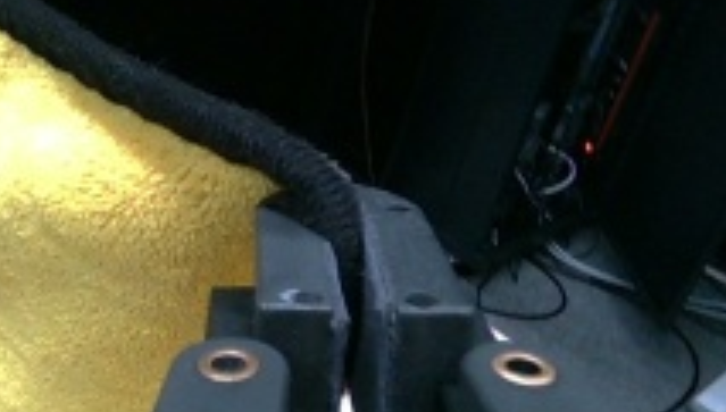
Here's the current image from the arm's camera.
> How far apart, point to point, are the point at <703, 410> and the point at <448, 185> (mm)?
761 mm
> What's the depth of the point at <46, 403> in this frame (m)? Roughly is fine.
0.17 m
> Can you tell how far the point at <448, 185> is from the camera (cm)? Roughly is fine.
183 cm
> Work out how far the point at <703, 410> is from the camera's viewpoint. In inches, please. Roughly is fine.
71 in
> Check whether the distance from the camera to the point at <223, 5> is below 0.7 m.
no
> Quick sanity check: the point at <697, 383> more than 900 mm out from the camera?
yes
